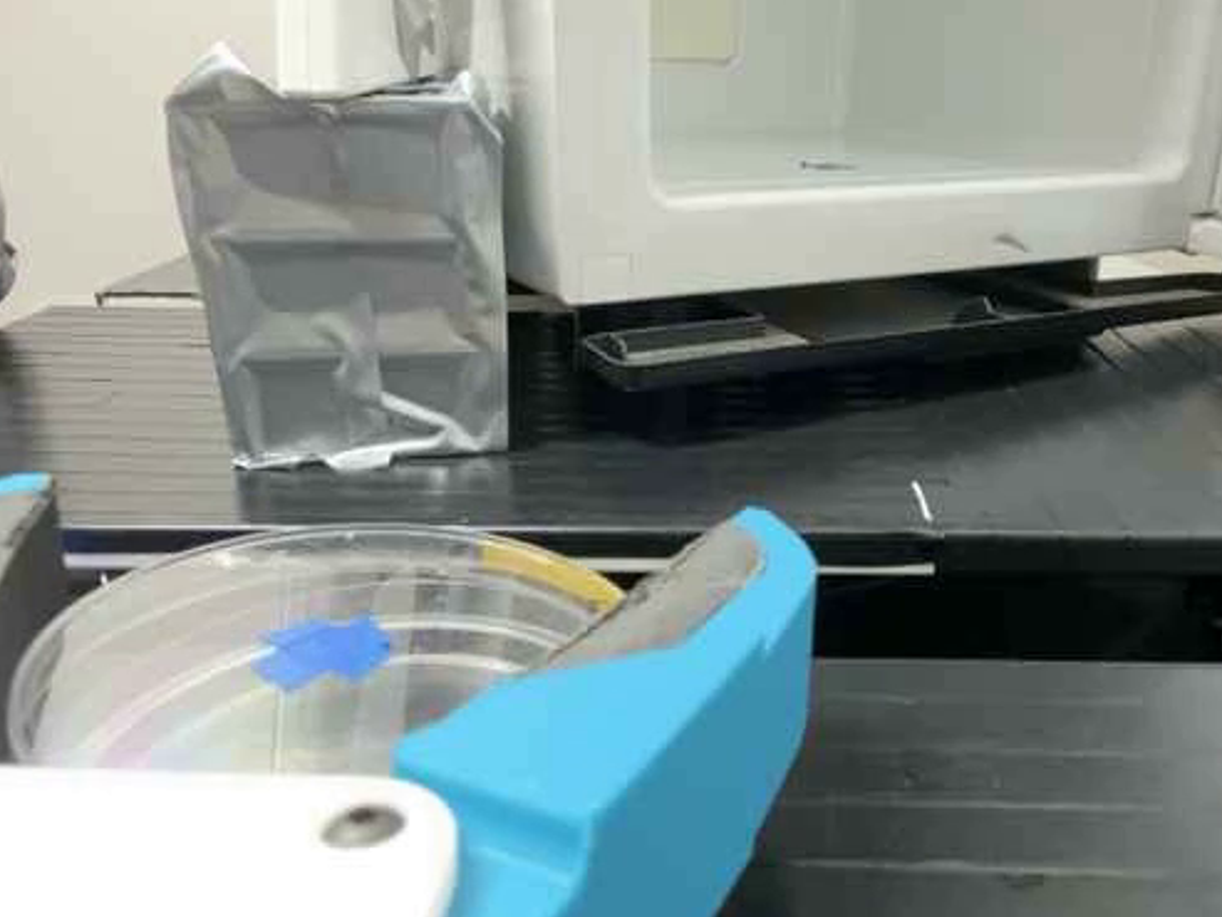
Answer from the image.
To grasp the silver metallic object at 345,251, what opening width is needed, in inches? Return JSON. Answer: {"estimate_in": 3.5}
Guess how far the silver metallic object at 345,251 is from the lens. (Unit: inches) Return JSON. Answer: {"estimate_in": 12.9}
